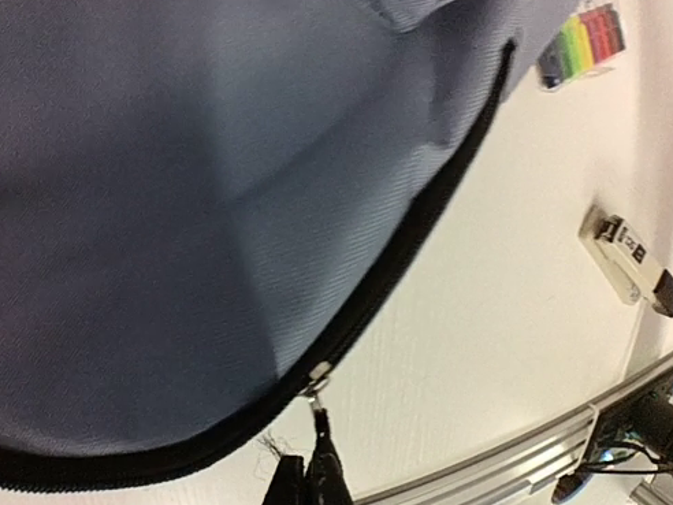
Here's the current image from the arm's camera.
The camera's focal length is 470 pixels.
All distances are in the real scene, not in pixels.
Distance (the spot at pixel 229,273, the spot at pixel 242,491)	194 mm.
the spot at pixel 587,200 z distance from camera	338 mm.
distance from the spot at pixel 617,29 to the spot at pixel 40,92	368 mm.
